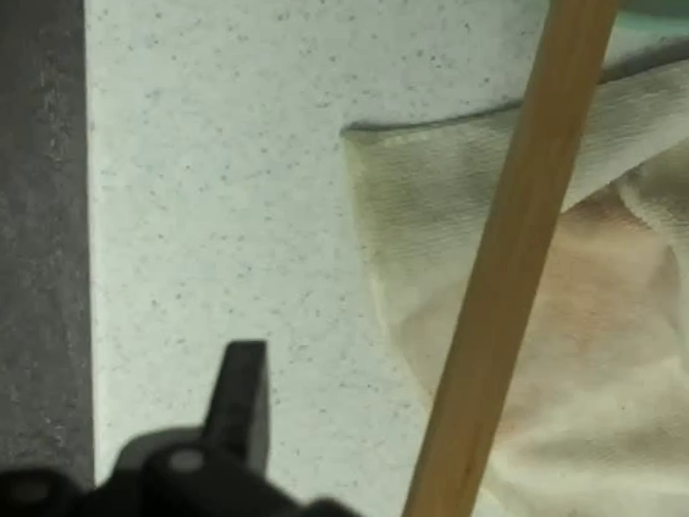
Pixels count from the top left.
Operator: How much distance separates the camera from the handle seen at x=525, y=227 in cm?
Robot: 19.7
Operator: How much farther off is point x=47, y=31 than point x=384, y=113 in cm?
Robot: 81.9
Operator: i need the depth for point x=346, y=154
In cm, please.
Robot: 31.7
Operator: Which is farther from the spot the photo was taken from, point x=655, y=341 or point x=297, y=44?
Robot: point x=655, y=341
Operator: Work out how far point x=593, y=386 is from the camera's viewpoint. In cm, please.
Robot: 37.4
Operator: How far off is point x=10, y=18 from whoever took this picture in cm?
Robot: 112.3
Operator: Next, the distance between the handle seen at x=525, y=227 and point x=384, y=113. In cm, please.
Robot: 13.2
